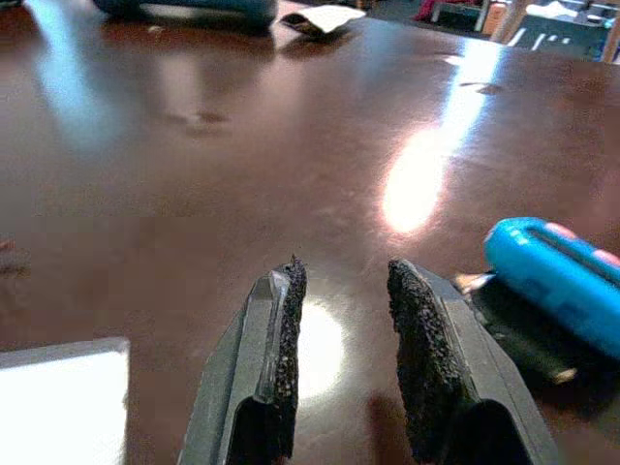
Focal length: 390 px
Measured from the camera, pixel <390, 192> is 20.8 centimeters away.
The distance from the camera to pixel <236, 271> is 15.5 centimeters.
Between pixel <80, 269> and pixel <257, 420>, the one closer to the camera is pixel <257, 420>.
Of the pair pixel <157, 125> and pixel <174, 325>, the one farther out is pixel <157, 125>.
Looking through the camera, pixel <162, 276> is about 15.0 centimeters away.
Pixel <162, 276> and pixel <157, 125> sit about 13.2 centimeters from each other.
